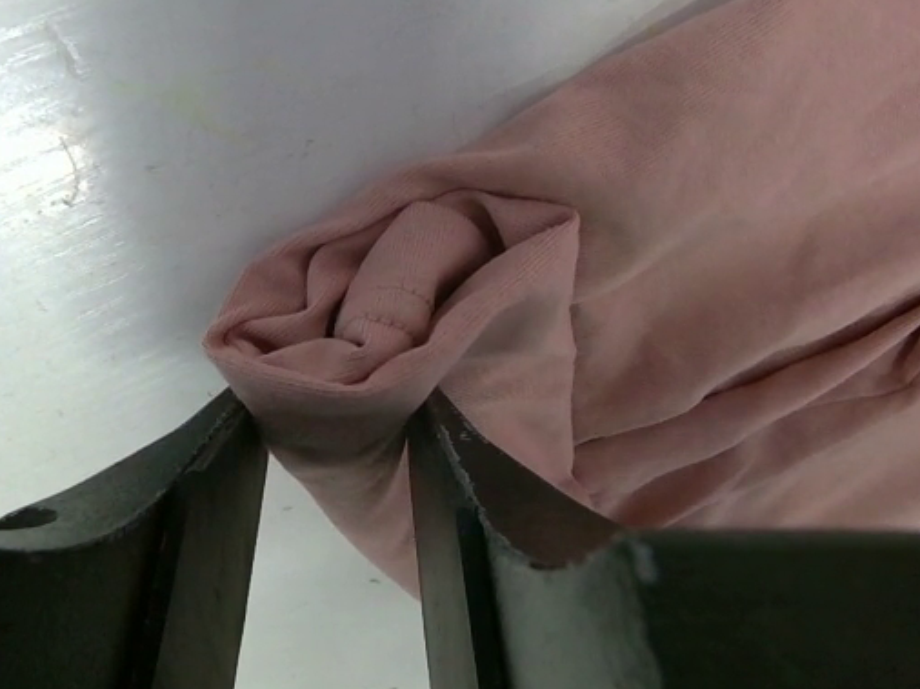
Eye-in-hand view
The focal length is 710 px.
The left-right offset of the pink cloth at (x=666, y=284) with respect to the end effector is 0.074 meters right.
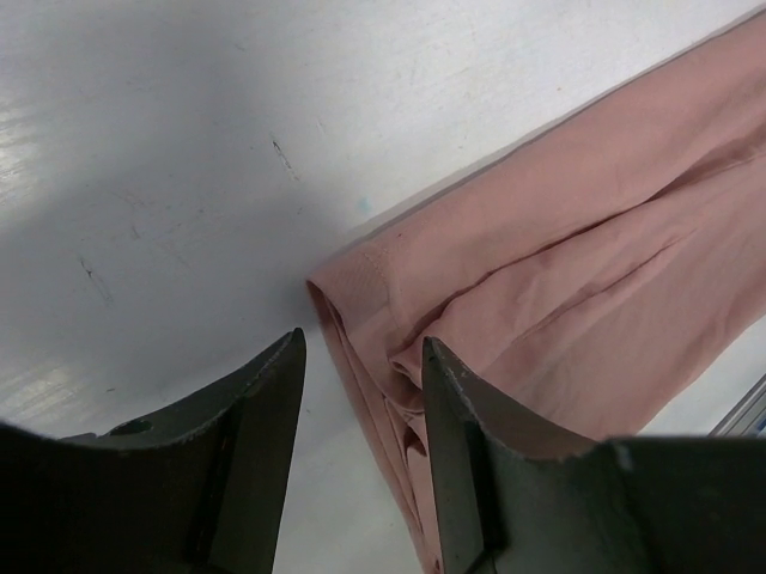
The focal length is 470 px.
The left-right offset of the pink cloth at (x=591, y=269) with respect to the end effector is 0.106 meters right.
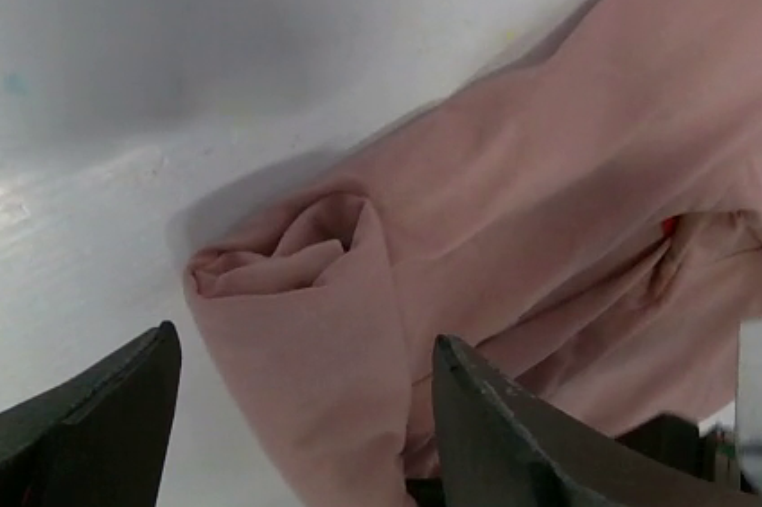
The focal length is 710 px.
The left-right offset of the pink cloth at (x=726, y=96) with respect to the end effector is 0.146 meters right.
